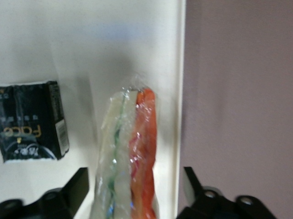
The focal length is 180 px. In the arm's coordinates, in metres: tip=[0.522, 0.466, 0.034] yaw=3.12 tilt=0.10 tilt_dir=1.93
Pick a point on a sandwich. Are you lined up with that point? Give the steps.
Sandwich: pixel (131, 150)
Going straight down, the gripper lands at: (137, 170)
Offset right in the picture: about -0.004 m
Offset up in the picture: about 0.024 m
Picture right, in the arm's axes = (cos(yaw), sin(yaw)) = (cos(3.12), sin(3.12)) = (-1.000, 0.022)
Picture up, in the arm's axes = (-sin(yaw), cos(yaw)) = (-0.022, -1.000)
Move = offset right * picture right + offset up * picture up = -0.004 * (-1.000, 0.022) + 0.024 * (-0.022, -1.000) = (0.003, -0.024) m
Target = tip + move = (0.522, 0.466) + (0.003, -0.024) = (0.525, 0.442) m
Distance to move = sqrt(0.003^2 + (-0.024)^2) = 0.024 m
Lined up (within 0.02 m)? 0.024 >= 0.02, so no
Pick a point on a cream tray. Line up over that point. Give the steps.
Cream tray: pixel (114, 54)
Going straight down, the gripper lands at: (137, 170)
Offset right in the picture: about -0.020 m
Offset up in the picture: about 0.102 m
Picture right, in the arm's axes = (cos(yaw), sin(yaw)) = (cos(3.12), sin(3.12)) = (-1.000, 0.022)
Picture up, in the arm's axes = (-sin(yaw), cos(yaw)) = (-0.022, -1.000)
Move = offset right * picture right + offset up * picture up = -0.020 * (-1.000, 0.022) + 0.102 * (-0.022, -1.000) = (0.018, -0.102) m
Target = tip + move = (0.522, 0.466) + (0.018, -0.102) = (0.540, 0.364) m
Distance to move = sqrt(0.018^2 + (-0.102)^2) = 0.104 m
Already lined up (within 0.02 m)? 0.104 >= 0.02, so no
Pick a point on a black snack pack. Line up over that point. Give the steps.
Black snack pack: pixel (30, 121)
Going straight down, the gripper lands at: (137, 170)
Offset right in the picture: about -0.093 m
Offset up in the picture: about 0.044 m
Picture right, in the arm's axes = (cos(yaw), sin(yaw)) = (cos(3.12), sin(3.12)) = (-1.000, 0.022)
Picture up, in the arm's axes = (-sin(yaw), cos(yaw)) = (-0.022, -1.000)
Move = offset right * picture right + offset up * picture up = -0.093 * (-1.000, 0.022) + 0.044 * (-0.022, -1.000) = (0.092, -0.046) m
Target = tip + move = (0.522, 0.466) + (0.092, -0.046) = (0.614, 0.420) m
Distance to move = sqrt(0.092^2 + (-0.046)^2) = 0.103 m
Already lined up (within 0.02 m)? 0.103 >= 0.02, so no
